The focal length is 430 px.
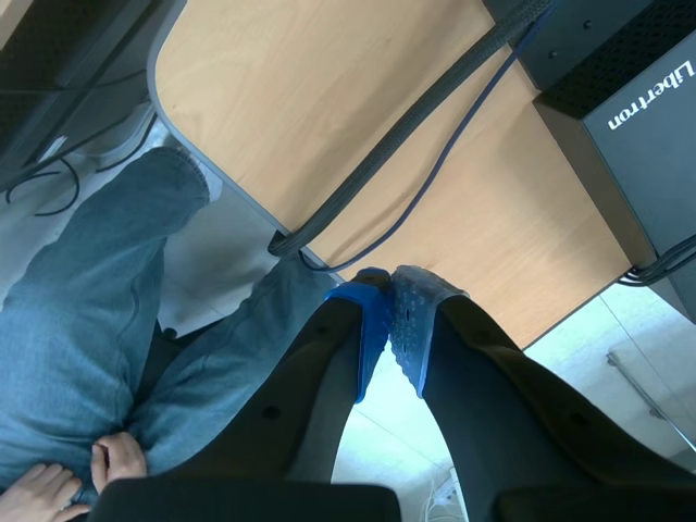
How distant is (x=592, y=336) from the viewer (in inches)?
61.42

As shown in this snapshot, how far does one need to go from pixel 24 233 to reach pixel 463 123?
124.0 centimetres

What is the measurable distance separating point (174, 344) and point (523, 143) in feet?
2.72

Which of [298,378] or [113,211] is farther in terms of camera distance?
[113,211]

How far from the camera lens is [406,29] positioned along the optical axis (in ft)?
1.04

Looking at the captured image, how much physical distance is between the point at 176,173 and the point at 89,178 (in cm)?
32.1

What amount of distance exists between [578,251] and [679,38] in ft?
0.67

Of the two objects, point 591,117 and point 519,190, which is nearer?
point 591,117

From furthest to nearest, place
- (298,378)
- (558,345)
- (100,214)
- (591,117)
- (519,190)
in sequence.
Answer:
(558,345)
(100,214)
(519,190)
(591,117)
(298,378)

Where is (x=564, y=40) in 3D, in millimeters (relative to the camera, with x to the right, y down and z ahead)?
(162, -174, 322)

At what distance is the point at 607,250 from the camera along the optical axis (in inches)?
16.98

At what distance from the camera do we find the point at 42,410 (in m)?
0.69

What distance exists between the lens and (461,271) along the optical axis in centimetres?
42.8

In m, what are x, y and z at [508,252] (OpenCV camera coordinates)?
(0.155, -0.016, 0.422)

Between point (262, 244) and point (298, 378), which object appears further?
point (262, 244)

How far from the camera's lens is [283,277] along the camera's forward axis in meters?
1.01

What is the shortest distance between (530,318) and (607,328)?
1323 mm

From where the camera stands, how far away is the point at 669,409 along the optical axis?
1806 millimetres

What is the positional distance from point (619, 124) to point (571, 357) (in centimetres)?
152.0

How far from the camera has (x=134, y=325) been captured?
0.79m

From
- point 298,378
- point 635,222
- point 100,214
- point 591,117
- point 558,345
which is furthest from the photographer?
point 558,345

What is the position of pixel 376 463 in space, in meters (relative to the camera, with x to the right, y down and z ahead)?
(0.105, 0.800, 1.750)

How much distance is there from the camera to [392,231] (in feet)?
1.29
